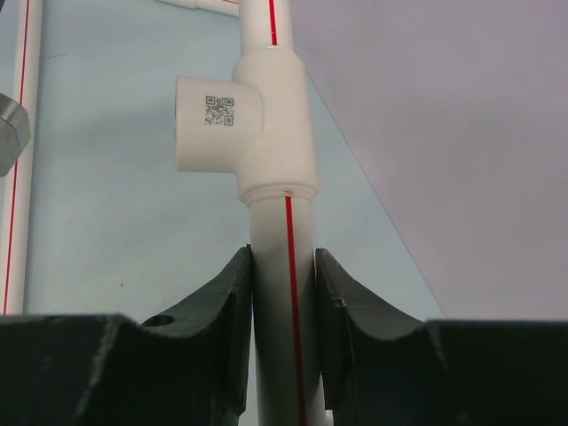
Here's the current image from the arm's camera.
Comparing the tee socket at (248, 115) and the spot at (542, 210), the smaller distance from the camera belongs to the tee socket at (248, 115).
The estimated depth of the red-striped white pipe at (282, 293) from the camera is 13.4 centimetres.
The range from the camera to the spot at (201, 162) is 14.6 centimetres.
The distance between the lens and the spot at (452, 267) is 61.4 centimetres.
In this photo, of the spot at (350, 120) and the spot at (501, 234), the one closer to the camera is the spot at (501, 234).
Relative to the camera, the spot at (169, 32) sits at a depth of 59.3 centimetres.
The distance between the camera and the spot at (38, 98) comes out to 47.6 centimetres.
